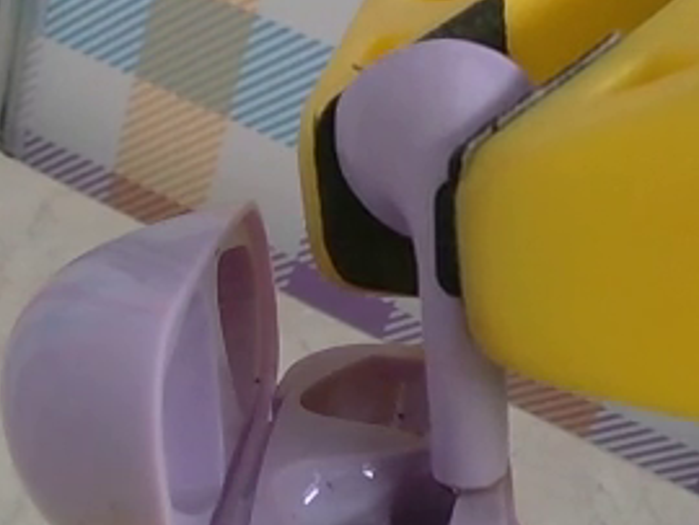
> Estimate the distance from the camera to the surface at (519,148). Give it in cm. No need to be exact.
6 cm
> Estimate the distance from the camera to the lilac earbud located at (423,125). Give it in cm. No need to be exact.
7 cm
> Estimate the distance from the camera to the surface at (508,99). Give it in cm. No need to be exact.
7 cm
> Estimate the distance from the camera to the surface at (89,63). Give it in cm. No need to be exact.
83 cm
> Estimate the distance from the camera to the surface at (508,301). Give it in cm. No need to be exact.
6 cm
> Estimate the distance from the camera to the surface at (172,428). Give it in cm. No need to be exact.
7 cm
